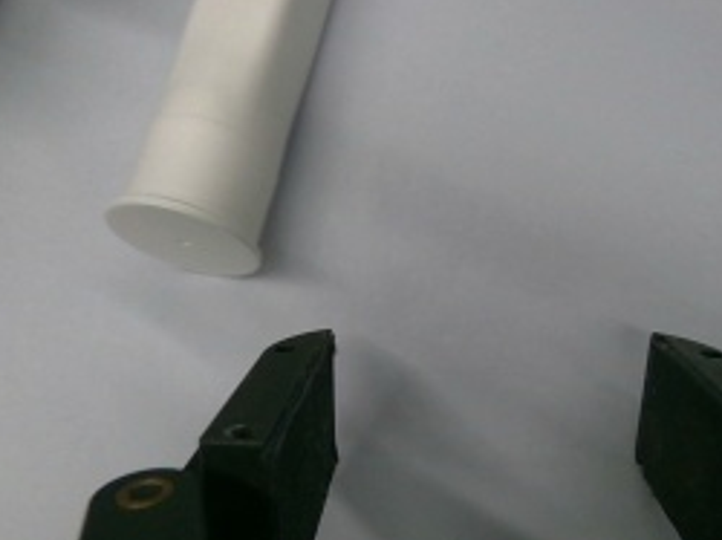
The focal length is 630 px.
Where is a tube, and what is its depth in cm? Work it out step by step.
Position in the image: (235, 116)
Endpoints: (163, 100), (288, 135)
Apparent size = √((288 - 163)² + (135 - 100)²) = 130 px
True size ≈ 2.2 cm
Distance = focal length × true size / apparent size = 630 × 2.2 / 130 = 10.7 cm
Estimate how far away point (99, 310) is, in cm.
12.4
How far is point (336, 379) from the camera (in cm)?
11.7
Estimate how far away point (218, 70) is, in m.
0.110
